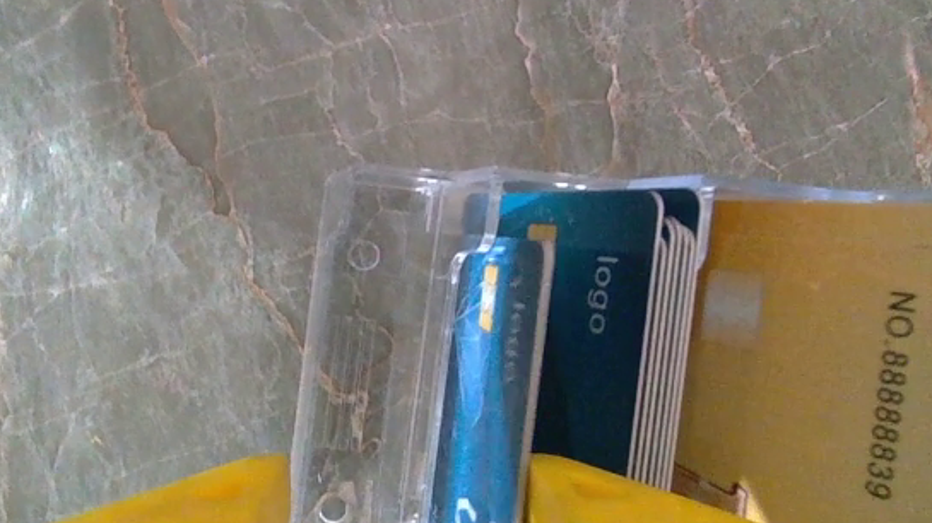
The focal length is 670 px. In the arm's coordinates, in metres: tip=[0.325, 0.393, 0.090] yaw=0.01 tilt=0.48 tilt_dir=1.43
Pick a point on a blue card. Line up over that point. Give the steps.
Blue card: pixel (477, 515)
Spot straight below the gripper: (386, 385)
Offset right in the image ≈ 0.009 m
Offset up in the image ≈ -0.002 m
Image right, in the arm's axes = (cos(yaw), sin(yaw)) = (cos(0.01), sin(0.01)) = (1.000, 0.010)
Image up, in the arm's axes = (-sin(yaw), cos(yaw)) = (-0.010, 1.000)
Move = offset right × image right + offset up × image up = 0.009 × (1.000, 0.010) + (-0.002) × (-0.010, 1.000) = (0.009, -0.002) m
Goal = tip + move = (0.325, 0.393) + (0.009, -0.002) = (0.334, 0.391) m
Distance to move = √(0.009² + (-0.002)²) = 0.009 m
Lined up already (within 0.02 m)? 0.009 < 0.02, so yes
